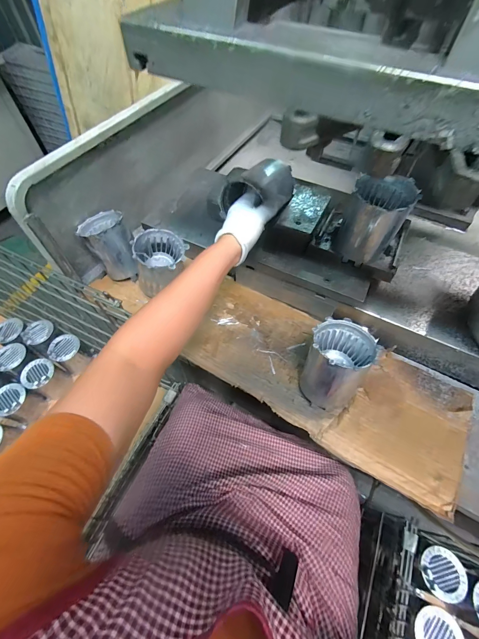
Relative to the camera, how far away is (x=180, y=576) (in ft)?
0.80

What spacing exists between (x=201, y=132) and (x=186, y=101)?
4.68 inches

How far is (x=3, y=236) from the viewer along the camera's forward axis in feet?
5.46

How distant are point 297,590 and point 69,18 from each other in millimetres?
2015

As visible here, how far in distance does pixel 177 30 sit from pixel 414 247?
0.56 meters

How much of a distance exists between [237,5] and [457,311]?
557mm

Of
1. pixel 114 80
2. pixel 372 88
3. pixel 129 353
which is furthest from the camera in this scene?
pixel 114 80

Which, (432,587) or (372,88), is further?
(432,587)

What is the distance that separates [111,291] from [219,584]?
0.53 m

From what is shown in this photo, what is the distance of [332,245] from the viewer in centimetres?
52.2

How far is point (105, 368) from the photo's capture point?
310mm

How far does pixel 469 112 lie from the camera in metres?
0.21

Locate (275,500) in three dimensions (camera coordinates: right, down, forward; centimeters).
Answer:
(6.6, 33.6, 53.3)

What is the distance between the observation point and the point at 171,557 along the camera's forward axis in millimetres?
258

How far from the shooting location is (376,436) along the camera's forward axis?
0.46 m

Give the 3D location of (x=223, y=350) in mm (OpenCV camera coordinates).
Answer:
(-29, 58, 539)

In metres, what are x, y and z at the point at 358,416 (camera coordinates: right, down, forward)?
(0.194, 0.158, 0.470)

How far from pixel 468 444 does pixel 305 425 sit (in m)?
0.26

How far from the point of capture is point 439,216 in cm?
83.5

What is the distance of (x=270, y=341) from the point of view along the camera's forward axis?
0.55 metres

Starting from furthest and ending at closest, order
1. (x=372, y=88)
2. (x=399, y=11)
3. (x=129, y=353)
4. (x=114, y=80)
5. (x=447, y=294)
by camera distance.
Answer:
(x=114, y=80) → (x=447, y=294) → (x=399, y=11) → (x=129, y=353) → (x=372, y=88)

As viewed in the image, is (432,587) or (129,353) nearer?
(129,353)

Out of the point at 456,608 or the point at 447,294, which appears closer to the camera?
the point at 447,294
